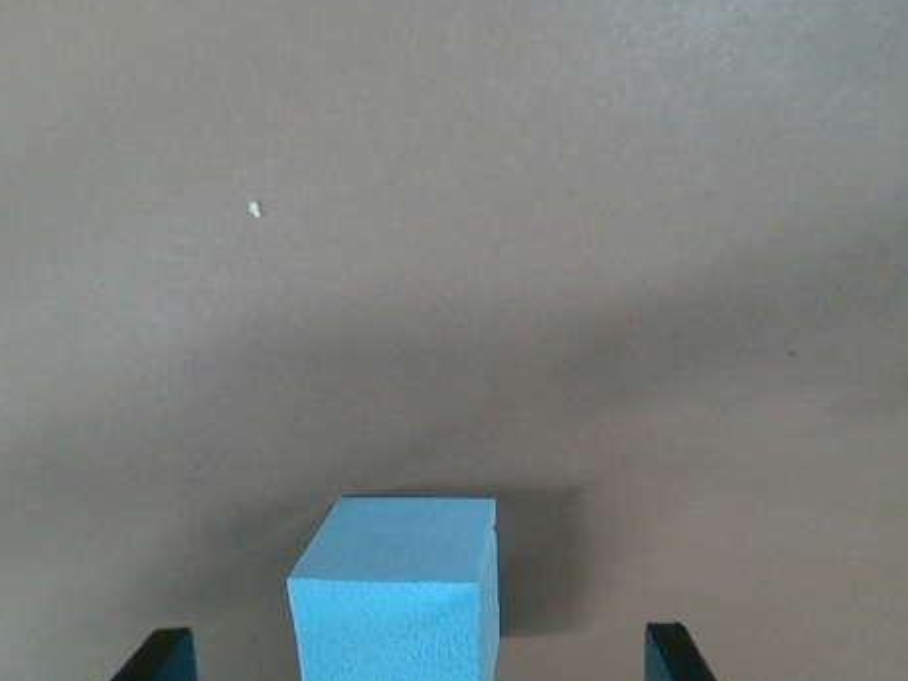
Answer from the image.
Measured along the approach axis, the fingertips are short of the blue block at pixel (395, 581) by 6cm.
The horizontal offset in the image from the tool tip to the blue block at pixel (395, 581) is 1cm left.
